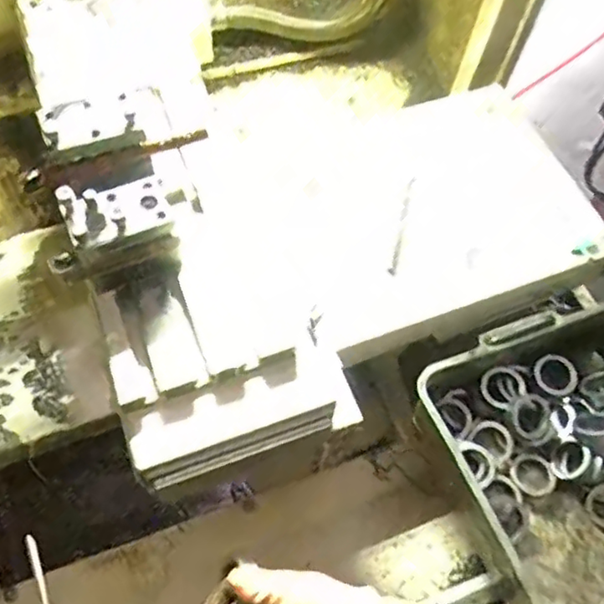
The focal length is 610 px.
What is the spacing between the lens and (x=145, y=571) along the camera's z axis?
0.778 m

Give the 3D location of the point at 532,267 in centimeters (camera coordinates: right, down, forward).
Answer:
(38.6, -5.8, 102.5)

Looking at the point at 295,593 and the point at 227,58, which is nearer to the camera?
the point at 295,593

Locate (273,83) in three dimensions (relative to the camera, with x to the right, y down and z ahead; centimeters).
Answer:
(-5.3, -41.3, 115.6)

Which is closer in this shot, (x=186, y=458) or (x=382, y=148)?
(x=186, y=458)

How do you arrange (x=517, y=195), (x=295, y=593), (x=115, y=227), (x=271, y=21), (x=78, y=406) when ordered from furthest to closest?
1. (x=271, y=21)
2. (x=517, y=195)
3. (x=78, y=406)
4. (x=115, y=227)
5. (x=295, y=593)

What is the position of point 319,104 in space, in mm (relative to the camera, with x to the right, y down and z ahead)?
(33, -379, 1178)

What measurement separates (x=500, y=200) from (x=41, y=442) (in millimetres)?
733

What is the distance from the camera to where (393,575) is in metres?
0.786

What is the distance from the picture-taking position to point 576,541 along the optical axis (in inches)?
27.49

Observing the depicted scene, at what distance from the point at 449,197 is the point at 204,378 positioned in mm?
630

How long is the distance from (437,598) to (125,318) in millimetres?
523

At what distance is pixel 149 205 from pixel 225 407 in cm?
21.0

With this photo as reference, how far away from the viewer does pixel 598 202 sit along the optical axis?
5.833ft

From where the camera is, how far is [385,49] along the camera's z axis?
1.216 m

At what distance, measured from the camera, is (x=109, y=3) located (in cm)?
83.4

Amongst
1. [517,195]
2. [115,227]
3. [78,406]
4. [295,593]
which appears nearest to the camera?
[295,593]

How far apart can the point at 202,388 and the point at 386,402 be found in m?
0.399

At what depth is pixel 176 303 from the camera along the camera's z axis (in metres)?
0.623

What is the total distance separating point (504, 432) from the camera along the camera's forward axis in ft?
2.430

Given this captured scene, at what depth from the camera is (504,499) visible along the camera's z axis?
70.3cm

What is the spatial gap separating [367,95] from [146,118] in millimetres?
520

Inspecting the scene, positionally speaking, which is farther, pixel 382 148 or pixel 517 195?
pixel 382 148
